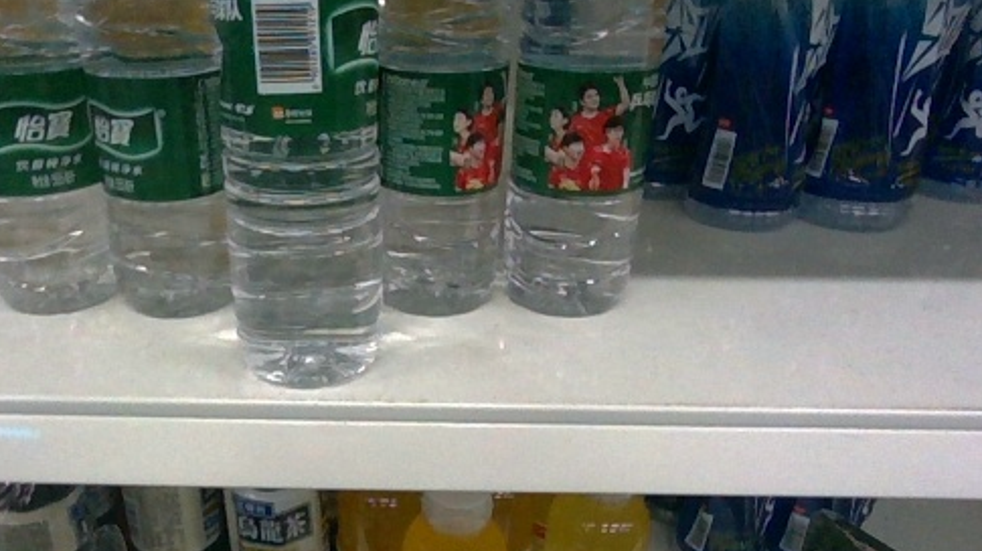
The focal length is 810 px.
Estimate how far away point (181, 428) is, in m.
0.33
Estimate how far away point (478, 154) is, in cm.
36.3
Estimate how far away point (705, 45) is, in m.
0.52
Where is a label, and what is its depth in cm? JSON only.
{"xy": [19, 122], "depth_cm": 35.9}
